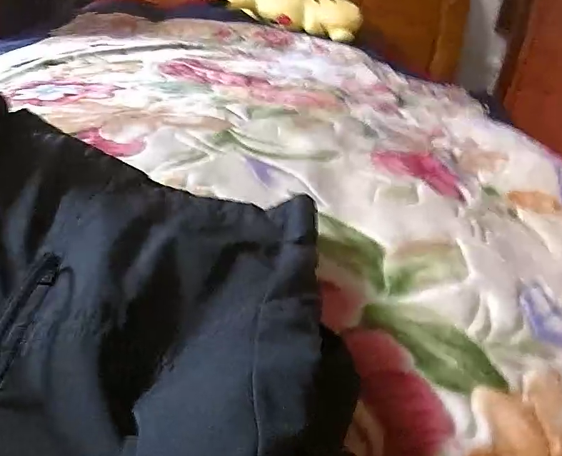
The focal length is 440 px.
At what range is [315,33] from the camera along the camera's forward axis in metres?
1.376

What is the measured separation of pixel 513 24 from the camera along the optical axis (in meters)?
1.215

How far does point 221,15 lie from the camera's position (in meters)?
1.367

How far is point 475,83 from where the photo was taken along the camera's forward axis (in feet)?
5.412
